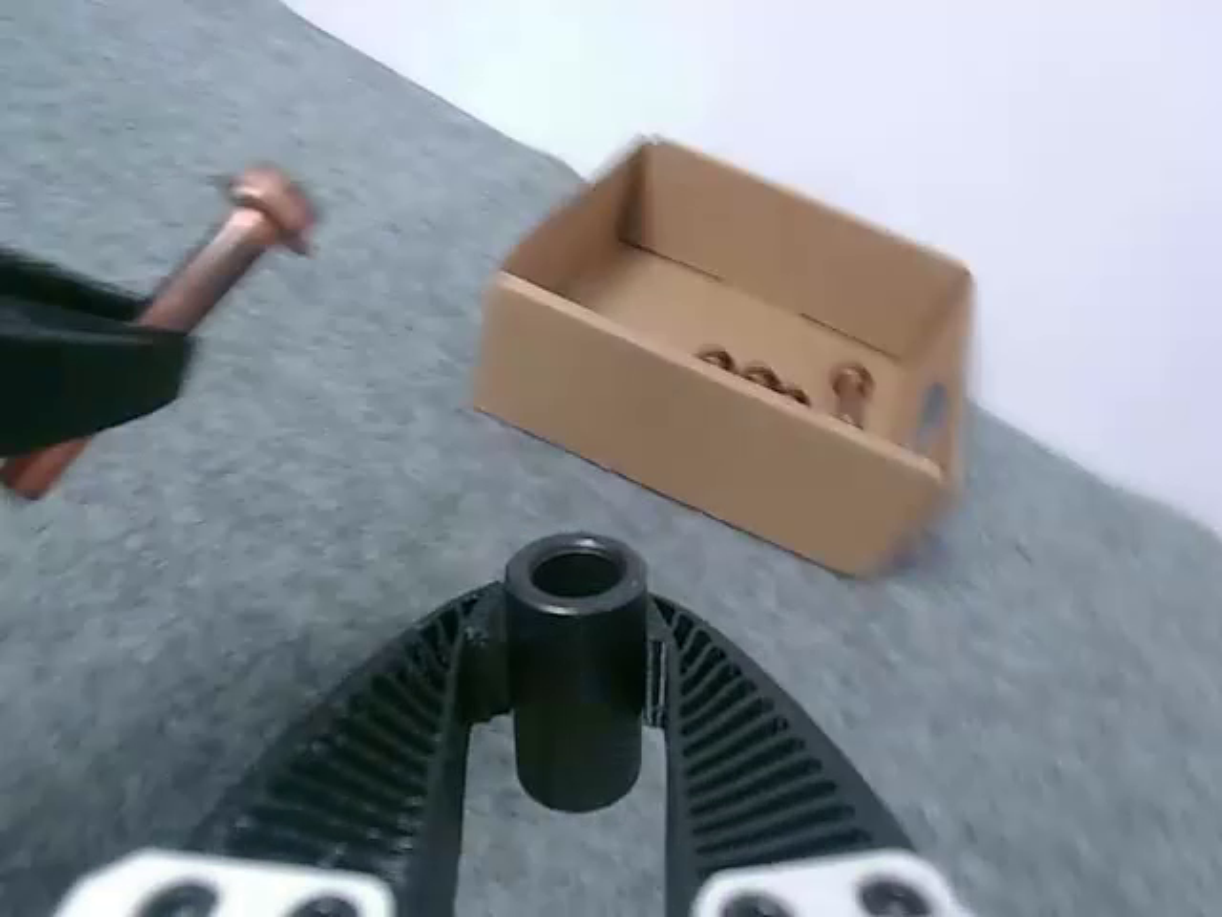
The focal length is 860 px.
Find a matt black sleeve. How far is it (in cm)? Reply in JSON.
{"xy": [577, 669], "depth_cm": 11.7}
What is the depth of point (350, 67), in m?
0.565
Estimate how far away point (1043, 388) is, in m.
0.461
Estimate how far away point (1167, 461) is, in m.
0.447
